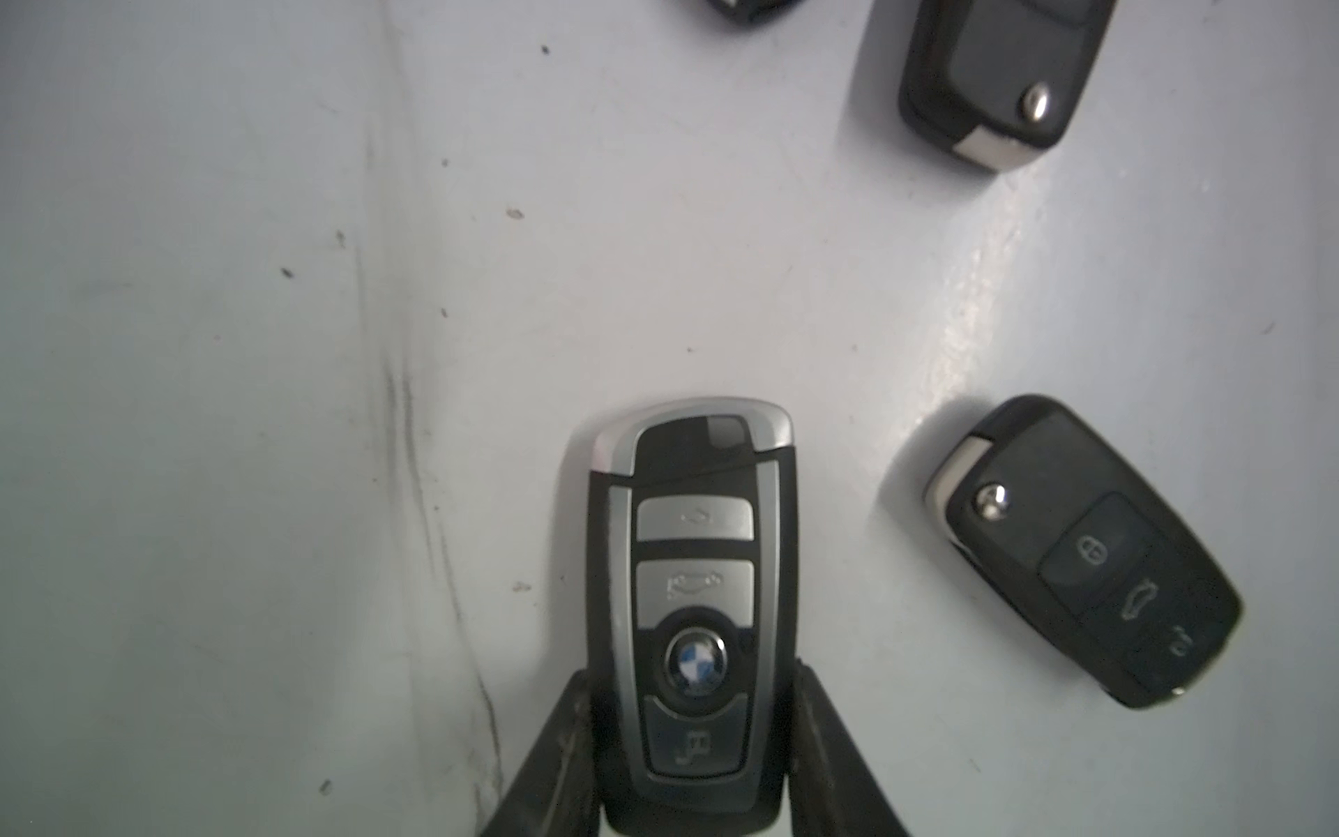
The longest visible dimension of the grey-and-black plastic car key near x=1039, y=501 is 2.6 inches.
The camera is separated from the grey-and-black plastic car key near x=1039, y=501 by 3.6 inches.
